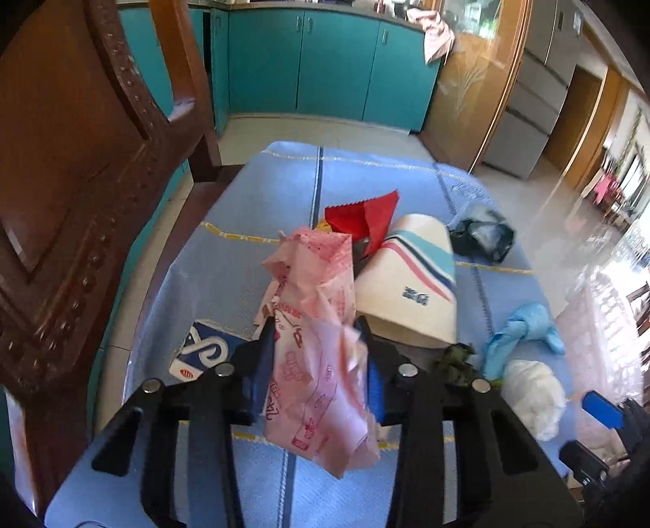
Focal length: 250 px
Estimate the distance between the camera and the blue cloth at (260, 211).
Options: 36.0 cm | 23.4 cm
-> 23.4 cm
Depth of the crumpled pink plastic bag at (321, 345) from the viewer?
Options: 5.7 cm | 9.5 cm
-> 9.5 cm
So which is further, point (396, 420) or the blue-and-white packet at (203, 353)?
Options: the blue-and-white packet at (203, 353) | point (396, 420)
-> the blue-and-white packet at (203, 353)
Figure out whether point (307, 319) or point (189, 334) is nearer the camera.
Options: point (307, 319) | point (189, 334)
-> point (307, 319)
Let me know the depth of point (198, 111).
Options: 41.6 cm | 19.8 cm
-> 19.8 cm
From the crumpled pink plastic bag at (321, 345), how far is the blue cloth at (260, 211)?
Options: 33.8 cm | 67.1 cm | 17.0 cm
-> 17.0 cm
Distance between point (137, 157) and the blue-and-white packet at (203, 353) please
Options: 23.9 cm | 75.0 cm | 42.4 cm | 13.5 cm
-> 13.5 cm
